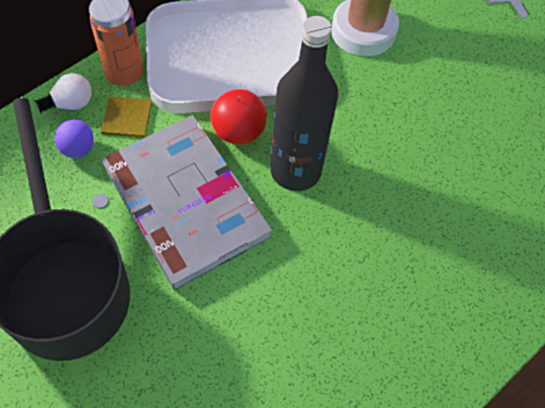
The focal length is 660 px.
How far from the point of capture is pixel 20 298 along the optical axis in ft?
2.814

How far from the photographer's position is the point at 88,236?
875mm

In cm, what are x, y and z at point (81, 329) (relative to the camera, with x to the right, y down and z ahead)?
(-21.9, 14.5, 75.1)

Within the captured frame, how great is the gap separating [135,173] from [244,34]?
1.065 ft

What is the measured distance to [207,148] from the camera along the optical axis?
95.6 centimetres

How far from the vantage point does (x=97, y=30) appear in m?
0.918

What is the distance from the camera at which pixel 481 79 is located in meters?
1.067

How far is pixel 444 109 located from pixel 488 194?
6.07 inches

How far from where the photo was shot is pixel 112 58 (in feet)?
3.167

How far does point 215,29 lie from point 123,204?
1.160ft

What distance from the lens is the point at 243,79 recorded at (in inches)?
41.12

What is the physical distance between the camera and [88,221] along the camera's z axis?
0.830 metres

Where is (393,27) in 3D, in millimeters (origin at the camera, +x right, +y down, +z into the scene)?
(194, -284, 1065)

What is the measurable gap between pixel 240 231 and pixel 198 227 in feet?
0.187
